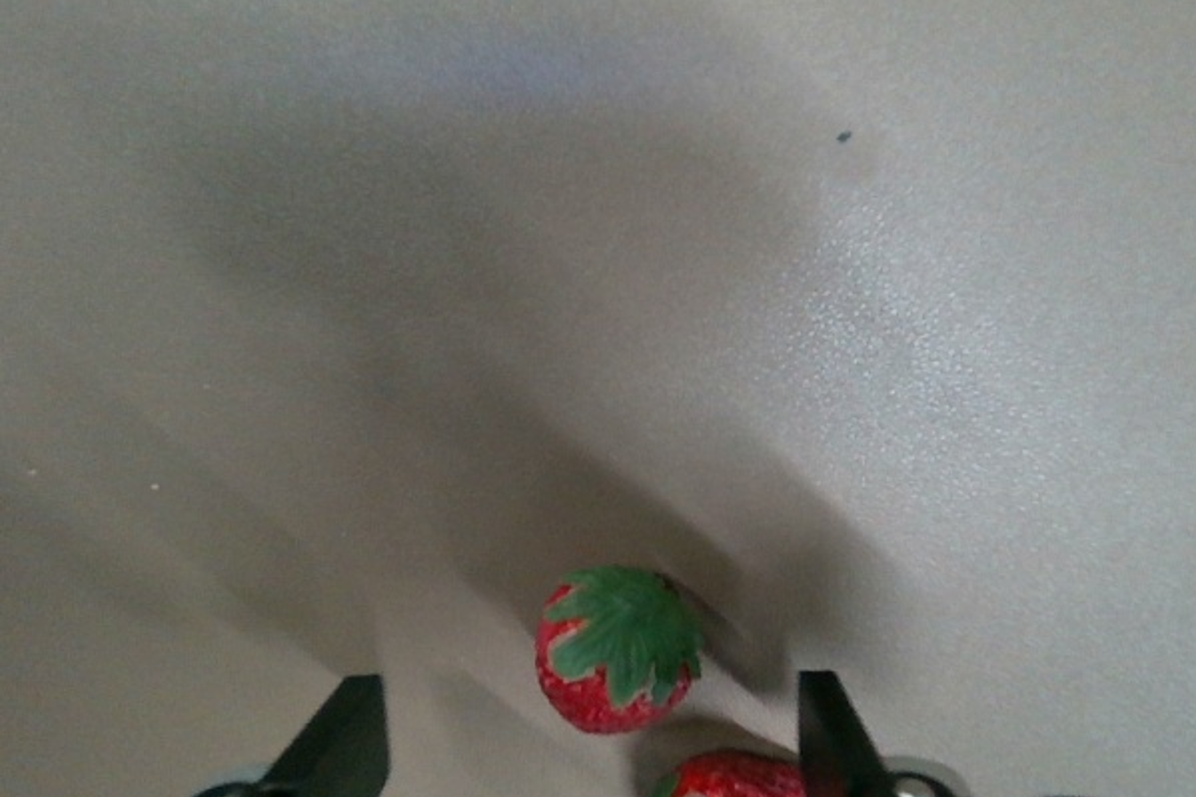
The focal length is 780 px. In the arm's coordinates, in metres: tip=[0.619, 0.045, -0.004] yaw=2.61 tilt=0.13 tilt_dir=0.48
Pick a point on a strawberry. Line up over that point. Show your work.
Strawberry: pixel (615, 648)
Where the gripper would land: (593, 694)
Gap right in the image ≈ 0.007 m
Gap up in the image ≈ 0.023 m
Image right, in the arm's axes = (cos(yaw), sin(yaw)) = (cos(2.61), sin(2.61)) = (-0.862, 0.507)
Image up, in the arm's axes = (-sin(yaw), cos(yaw)) = (-0.507, -0.862)
Move = gap right × image right + gap up × image up = 0.007 × (-0.862, 0.507) + 0.023 × (-0.507, -0.862) = (-0.018, -0.016) m
Goal = tip + move = (0.619, 0.045) + (-0.018, -0.016) = (0.601, 0.029) m
Distance to move = √((-0.018)² + (-0.016)²) = 0.024 m
Lined up to begin with (within 0.02 m)? 0.024 ≥ 0.02, so no
